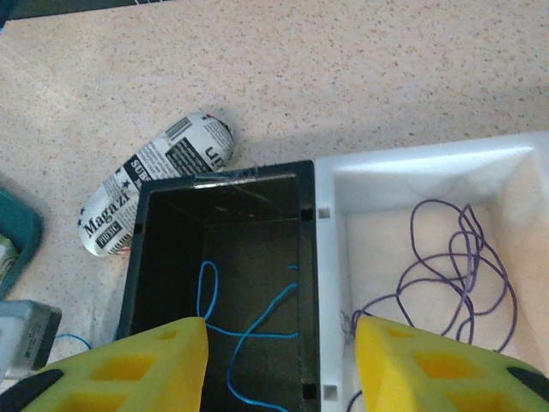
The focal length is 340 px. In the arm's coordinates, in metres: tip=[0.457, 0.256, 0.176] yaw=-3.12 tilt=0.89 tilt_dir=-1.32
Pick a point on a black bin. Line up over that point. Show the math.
Black bin: at (246, 221)
Where the gripper would land: (325, 340)
Error right in the picture ≈ -0.069 m
Error up in the picture ≈ 0.095 m
Picture right, in the arm's axes = (cos(yaw), sin(yaw)) = (cos(-3.12), sin(-3.12)) = (-1.000, -0.022)
Picture up, in the arm's axes = (-sin(yaw), cos(yaw)) = (0.022, -1.000)
Move = error right · picture right + error up · picture up = -0.069 · (-1.000, -0.022) + 0.095 · (0.022, -1.000) = (0.071, -0.093) m
Target = tip + move = (0.457, 0.256) + (0.071, -0.093) = (0.528, 0.163) m
Distance to move = √(0.071² + (-0.093)²) = 0.117 m
Lined up already (within 0.02 m)? 0.117 ≥ 0.02, so no
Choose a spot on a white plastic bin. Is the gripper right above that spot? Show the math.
White plastic bin: at (369, 192)
Where the gripper would land: (325, 340)
Error right in the picture ≈ 0.030 m
Error up in the picture ≈ 0.087 m
Picture right, in the arm's axes = (cos(yaw), sin(yaw)) = (cos(-3.12), sin(-3.12)) = (-1.000, -0.022)
Picture up, in the arm's axes = (-sin(yaw), cos(yaw)) = (0.022, -1.000)
Move = error right · picture right + error up · picture up = 0.030 · (-1.000, -0.022) + 0.087 · (0.022, -1.000) = (-0.028, -0.088) m
Target = tip + move = (0.457, 0.256) + (-0.028, -0.088) = (0.429, 0.168) m
Distance to move = √((-0.028)² + (-0.088)²) = 0.092 m
Lined up (within 0.02 m)? 0.092 ≥ 0.02, so no
